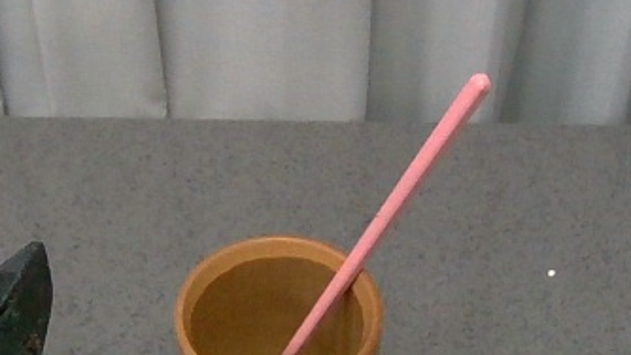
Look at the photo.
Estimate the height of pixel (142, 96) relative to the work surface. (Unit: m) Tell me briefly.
It's 0.020 metres up.

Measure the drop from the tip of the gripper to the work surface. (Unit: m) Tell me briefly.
I'd estimate 0.282 metres.

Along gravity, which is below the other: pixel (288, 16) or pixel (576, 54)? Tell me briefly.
It's pixel (576, 54).

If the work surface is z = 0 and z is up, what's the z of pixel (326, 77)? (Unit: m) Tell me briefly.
Its height is 0.040 metres.

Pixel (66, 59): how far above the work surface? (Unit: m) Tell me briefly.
Its height is 0.059 metres.

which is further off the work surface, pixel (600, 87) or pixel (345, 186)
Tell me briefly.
Pixel (600, 87) is higher.

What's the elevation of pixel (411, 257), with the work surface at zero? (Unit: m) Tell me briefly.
Its height is 0.000 metres.

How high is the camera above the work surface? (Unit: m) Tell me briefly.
It's 0.353 metres up.

